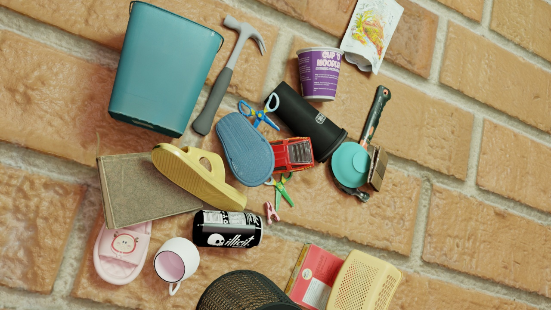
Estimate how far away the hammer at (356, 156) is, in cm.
108.2
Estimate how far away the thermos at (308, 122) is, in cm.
98.8
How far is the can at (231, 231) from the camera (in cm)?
89.0
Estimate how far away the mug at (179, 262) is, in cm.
84.5
